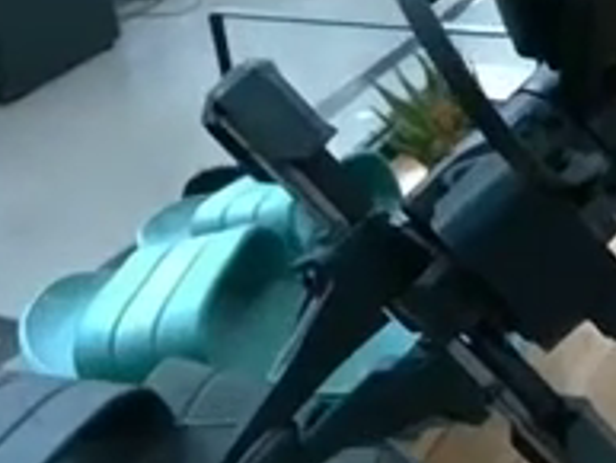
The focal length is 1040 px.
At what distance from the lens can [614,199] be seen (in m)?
0.313

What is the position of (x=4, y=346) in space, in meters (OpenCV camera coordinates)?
(-0.624, 0.251, 2.392)

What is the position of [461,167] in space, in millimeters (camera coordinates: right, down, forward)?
(48, -20, 320)

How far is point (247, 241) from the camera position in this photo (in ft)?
1.763

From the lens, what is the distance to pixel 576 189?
0.994 ft

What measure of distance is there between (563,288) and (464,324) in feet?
0.105

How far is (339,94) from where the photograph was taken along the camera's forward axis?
3.385 metres

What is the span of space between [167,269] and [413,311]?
0.805 feet

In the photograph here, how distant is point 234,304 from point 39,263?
7.356 ft

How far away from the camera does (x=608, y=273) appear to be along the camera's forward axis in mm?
305

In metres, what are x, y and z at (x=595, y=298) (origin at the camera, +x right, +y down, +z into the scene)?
(0.087, 0.020, 0.307)

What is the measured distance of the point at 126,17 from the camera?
14.266 ft

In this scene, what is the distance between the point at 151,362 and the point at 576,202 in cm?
25.2

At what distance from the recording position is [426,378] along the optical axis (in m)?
0.318

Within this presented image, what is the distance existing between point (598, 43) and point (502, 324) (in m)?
0.090

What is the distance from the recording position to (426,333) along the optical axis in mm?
318

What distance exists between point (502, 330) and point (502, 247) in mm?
28

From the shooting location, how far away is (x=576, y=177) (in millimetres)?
302
